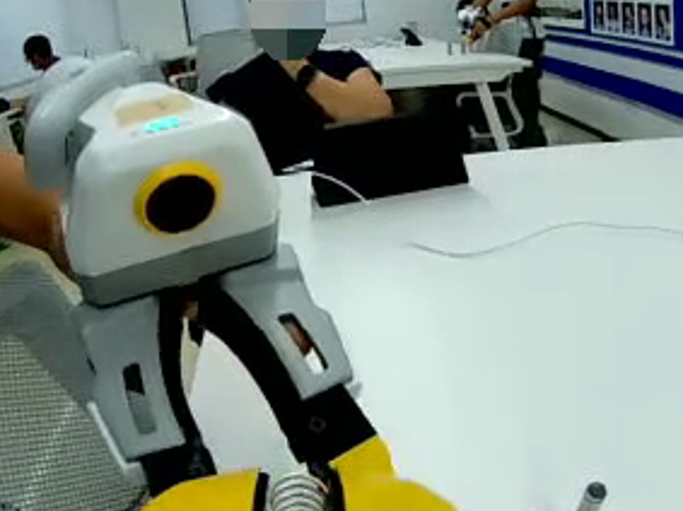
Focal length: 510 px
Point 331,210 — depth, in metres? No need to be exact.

I'd say 0.69 m.

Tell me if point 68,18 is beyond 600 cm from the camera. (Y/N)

N

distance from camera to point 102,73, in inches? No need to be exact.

About 6 in.

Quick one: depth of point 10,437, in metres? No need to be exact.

Approximately 0.23 m.

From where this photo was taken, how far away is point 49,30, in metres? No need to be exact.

Around 4.06 m.

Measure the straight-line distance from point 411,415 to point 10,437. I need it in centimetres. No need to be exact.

Just about 26 cm.

